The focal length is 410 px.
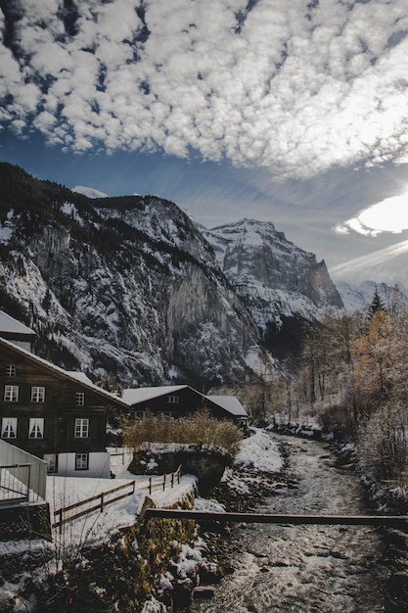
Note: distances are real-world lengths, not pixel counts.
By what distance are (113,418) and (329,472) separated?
95.0 feet

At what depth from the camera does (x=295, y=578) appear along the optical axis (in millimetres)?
17328

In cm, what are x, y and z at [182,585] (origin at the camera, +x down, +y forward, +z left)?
(1073, 1576, 83)

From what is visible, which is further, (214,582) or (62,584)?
(214,582)

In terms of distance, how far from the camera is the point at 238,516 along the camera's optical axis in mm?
11656

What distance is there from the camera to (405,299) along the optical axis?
46.9 metres

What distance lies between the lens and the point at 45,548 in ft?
38.4

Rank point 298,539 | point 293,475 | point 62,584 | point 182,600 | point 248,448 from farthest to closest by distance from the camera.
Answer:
point 248,448, point 293,475, point 298,539, point 182,600, point 62,584

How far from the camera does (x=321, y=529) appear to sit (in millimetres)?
23438

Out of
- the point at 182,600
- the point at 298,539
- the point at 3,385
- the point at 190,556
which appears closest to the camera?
the point at 182,600

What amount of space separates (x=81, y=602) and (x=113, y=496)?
741 centimetres

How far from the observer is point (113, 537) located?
548 inches

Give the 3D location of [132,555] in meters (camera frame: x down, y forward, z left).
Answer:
(8.61, 14.13, 2.47)

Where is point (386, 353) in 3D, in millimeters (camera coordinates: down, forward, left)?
(3923, 34500, -15446)

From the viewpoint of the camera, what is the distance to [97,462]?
29984mm

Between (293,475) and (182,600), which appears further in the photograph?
(293,475)

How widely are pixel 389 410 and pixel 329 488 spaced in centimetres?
766

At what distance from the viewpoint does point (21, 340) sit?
37.9 metres

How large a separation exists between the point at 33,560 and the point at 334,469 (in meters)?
32.9

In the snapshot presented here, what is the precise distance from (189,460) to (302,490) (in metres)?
9.30

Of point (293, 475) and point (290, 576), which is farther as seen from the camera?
point (293, 475)

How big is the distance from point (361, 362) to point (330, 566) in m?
28.9

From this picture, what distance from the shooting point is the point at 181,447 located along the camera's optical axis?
3155cm
